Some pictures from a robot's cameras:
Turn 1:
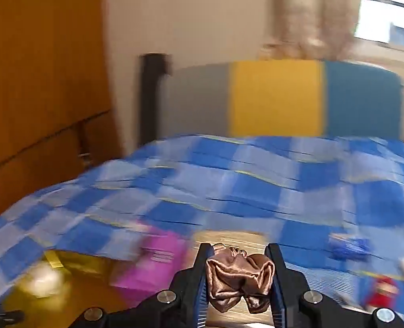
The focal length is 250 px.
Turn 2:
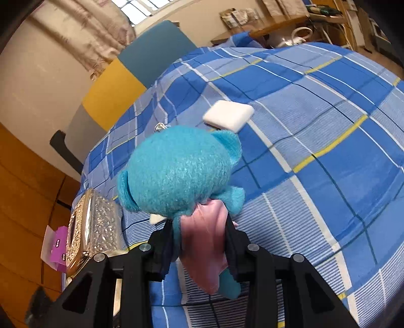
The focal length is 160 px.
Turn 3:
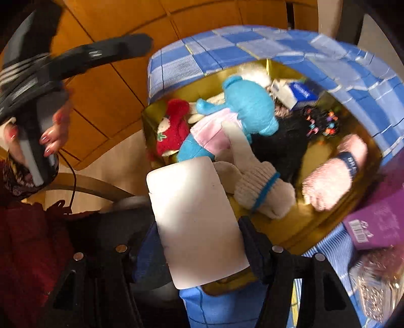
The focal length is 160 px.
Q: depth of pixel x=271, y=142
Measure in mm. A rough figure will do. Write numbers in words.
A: one hundred seventy-five millimetres
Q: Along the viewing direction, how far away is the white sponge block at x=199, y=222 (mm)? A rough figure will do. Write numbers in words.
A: one hundred five millimetres
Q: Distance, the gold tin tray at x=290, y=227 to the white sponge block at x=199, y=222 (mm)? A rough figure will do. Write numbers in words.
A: one hundred twenty-one millimetres
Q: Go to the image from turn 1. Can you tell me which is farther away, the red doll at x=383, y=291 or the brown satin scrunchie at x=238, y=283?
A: the red doll
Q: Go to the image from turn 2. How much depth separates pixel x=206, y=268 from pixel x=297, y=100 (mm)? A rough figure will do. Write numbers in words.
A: one hundred seven millimetres
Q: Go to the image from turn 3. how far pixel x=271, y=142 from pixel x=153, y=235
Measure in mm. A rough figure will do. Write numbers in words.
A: one hundred sixty-seven millimetres
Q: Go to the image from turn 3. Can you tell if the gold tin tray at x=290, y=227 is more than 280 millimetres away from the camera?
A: no
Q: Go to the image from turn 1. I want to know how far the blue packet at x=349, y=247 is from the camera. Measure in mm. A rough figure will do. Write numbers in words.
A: three hundred seventy-two millimetres
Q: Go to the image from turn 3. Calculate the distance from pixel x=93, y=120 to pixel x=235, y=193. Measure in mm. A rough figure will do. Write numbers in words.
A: one thousand ninety-two millimetres
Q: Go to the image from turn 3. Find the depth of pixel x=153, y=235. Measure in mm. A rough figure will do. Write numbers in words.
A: ninety-five millimetres
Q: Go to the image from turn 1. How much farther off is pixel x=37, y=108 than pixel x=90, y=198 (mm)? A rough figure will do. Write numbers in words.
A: two hundred sixty-three millimetres
